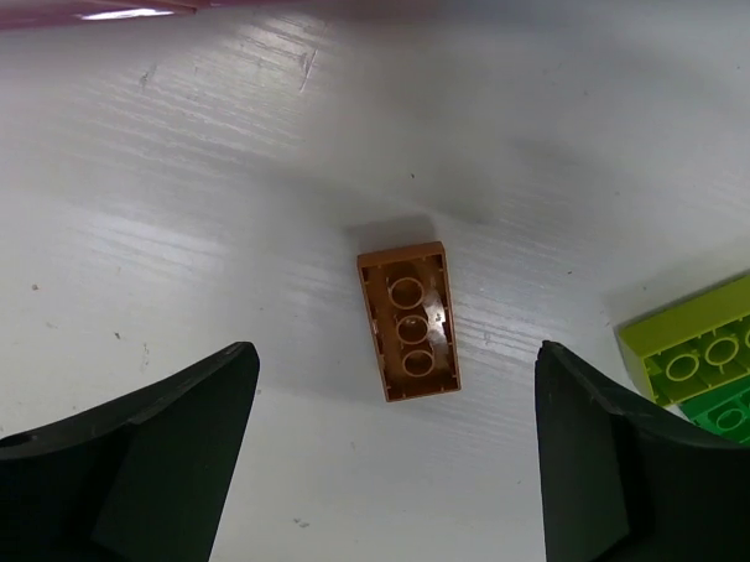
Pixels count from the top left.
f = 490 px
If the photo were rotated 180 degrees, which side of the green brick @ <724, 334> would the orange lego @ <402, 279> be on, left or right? Right
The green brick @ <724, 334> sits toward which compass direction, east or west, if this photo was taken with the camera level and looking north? East
